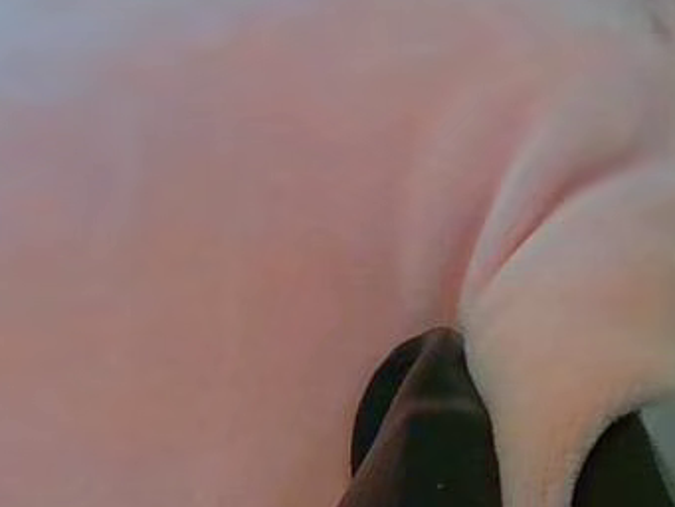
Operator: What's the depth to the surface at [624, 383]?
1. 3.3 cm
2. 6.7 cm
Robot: 2. 6.7 cm
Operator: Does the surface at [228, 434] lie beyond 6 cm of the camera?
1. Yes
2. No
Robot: 1. Yes
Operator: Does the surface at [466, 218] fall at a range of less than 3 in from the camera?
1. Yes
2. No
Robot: 2. No
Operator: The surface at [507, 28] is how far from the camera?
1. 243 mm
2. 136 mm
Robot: 2. 136 mm
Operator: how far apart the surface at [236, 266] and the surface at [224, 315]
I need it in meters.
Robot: 0.007 m
